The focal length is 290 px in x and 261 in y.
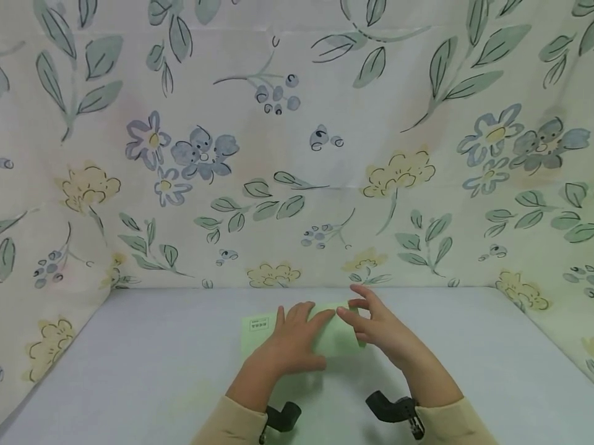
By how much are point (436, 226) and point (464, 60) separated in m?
0.340

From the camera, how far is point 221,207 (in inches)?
22.74

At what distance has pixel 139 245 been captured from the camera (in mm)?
651

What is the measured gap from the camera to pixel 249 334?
0.555 m

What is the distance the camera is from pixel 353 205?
0.591 metres

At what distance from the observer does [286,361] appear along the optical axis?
420mm

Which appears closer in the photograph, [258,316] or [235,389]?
[235,389]

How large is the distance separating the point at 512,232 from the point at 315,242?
0.436 meters

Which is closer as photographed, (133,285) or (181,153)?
(181,153)

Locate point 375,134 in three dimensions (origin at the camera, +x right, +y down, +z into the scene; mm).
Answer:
(137, -171, 512)

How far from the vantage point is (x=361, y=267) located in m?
0.702

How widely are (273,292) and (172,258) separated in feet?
0.864

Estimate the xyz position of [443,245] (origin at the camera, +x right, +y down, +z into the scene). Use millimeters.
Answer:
(331, 58, 667)

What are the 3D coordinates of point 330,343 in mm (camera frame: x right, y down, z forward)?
(58, 233, 503)

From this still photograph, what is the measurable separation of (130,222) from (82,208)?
9.4cm

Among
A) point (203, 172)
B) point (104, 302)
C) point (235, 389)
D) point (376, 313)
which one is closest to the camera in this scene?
point (235, 389)

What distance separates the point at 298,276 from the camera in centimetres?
72.1

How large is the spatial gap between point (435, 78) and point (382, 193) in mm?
224

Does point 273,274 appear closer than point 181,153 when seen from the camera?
No

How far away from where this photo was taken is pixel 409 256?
68.3 cm

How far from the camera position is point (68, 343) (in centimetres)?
56.2

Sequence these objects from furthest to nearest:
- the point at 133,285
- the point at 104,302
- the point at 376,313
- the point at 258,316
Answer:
the point at 133,285
the point at 104,302
the point at 258,316
the point at 376,313

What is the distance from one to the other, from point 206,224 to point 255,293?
0.250 meters
